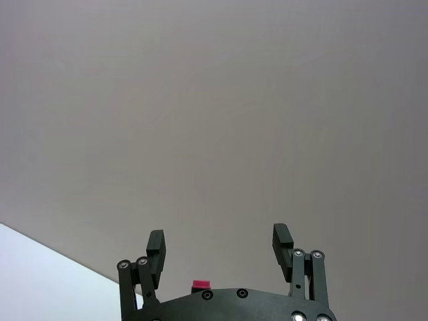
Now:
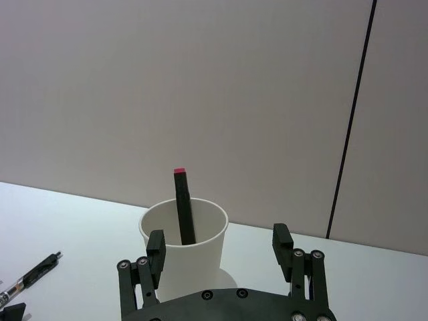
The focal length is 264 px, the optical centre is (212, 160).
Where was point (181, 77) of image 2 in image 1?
[228, 149]
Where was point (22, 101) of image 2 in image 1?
[54, 147]
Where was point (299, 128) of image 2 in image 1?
[387, 247]
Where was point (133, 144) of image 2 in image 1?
[154, 219]
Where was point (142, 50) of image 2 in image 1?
[189, 112]
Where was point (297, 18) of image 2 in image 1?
[399, 97]
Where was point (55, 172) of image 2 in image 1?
[64, 230]
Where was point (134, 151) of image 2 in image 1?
[154, 227]
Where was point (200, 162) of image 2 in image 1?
[233, 261]
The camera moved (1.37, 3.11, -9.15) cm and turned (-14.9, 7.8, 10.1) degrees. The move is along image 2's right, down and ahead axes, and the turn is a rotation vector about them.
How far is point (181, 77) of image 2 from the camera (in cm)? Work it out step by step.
Same point in image 1: (228, 149)
Lens distortion: small
Without the rotation = (228, 149) rotated by (14.9, -7.8, -10.1) degrees = (183, 78)
Disparity in x = 183 − 181 = 2 px, too small to triangulate
Depth by eye ≈ 38.9 cm
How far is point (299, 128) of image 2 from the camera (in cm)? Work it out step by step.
Same point in image 1: (387, 247)
Lens distortion: small
Without the rotation = (387, 247) rotated by (14.9, -7.8, -10.1) degrees = (340, 147)
Disparity in x = 340 − 299 = 41 px
Pixels from centre = 340 − 212 = 128 px
Depth = (focal length × move right − pixels from centre × move ahead) / disparity = (264 × 1.37 − 128 × (-9.15)) / 41 = (361.68 − (-1171.2)) / 41 = 1532.88 / 41 = 37.4 cm
